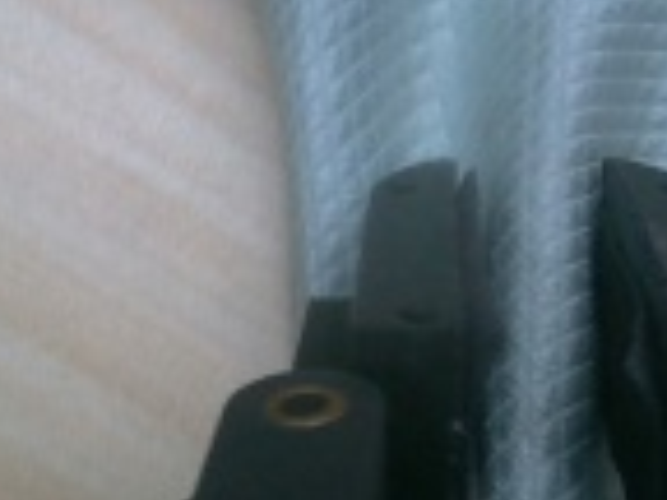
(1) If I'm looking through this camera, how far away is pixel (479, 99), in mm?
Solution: The distance between the lens and pixel (479, 99) is 100 millimetres.
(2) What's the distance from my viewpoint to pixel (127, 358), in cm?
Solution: In camera coordinates, pixel (127, 358) has a depth of 12 centimetres.
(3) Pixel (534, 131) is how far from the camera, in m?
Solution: The distance between the lens and pixel (534, 131) is 0.09 metres.
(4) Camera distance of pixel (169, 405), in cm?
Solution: Pixel (169, 405) appears at a camera distance of 12 centimetres.
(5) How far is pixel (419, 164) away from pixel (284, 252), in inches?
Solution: Straight-line distance, pixel (419, 164) to pixel (284, 252): 1 inch.
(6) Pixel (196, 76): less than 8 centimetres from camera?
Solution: No
